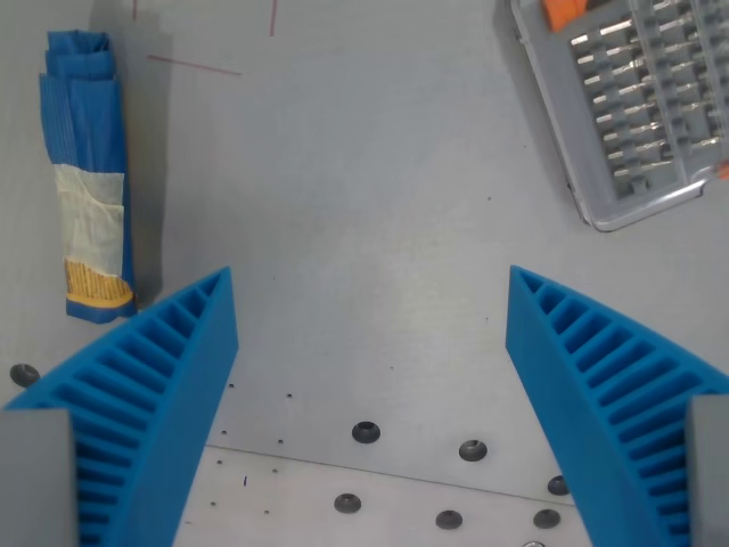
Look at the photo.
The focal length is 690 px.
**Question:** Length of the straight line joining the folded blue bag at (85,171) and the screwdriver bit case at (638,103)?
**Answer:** Roughly 26 centimeters.

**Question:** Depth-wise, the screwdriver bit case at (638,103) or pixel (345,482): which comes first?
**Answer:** The screwdriver bit case at (638,103), it seems.

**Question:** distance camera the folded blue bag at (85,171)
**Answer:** The depth is 33 centimeters.

